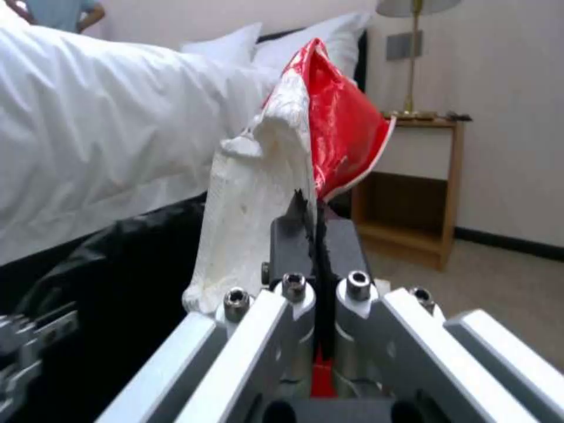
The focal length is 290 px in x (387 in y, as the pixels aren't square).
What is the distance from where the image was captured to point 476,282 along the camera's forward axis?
1049 millimetres

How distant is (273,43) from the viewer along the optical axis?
1.755 metres

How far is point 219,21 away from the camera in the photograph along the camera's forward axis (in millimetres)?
2069

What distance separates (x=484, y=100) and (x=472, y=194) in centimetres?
32.5

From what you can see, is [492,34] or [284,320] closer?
[284,320]

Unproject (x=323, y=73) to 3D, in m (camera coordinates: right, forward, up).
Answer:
(0.021, 0.146, 0.053)

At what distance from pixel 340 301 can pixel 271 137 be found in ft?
0.250

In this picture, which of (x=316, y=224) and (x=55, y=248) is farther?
(x=55, y=248)

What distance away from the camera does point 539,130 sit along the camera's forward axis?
3.893ft

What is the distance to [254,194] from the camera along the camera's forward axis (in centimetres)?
15.1

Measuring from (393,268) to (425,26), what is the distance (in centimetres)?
93.4

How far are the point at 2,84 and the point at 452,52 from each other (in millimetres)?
1586

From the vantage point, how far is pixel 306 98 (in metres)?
0.133

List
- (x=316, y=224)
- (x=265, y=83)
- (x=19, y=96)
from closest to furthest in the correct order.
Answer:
1. (x=316, y=224)
2. (x=19, y=96)
3. (x=265, y=83)

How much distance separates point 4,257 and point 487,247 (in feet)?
5.317

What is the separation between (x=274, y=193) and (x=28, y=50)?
0.460 metres

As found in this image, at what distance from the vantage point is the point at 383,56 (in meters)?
1.529

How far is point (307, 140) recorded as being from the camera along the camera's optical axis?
0.124 m

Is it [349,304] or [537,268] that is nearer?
[349,304]

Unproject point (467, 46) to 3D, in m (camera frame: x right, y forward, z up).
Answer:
(0.851, 1.307, 0.573)

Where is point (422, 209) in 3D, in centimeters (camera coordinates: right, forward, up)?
(66.6, 135.5, 0.8)

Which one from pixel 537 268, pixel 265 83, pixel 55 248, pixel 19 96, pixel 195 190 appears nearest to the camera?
pixel 19 96

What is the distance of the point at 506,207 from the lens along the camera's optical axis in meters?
1.272
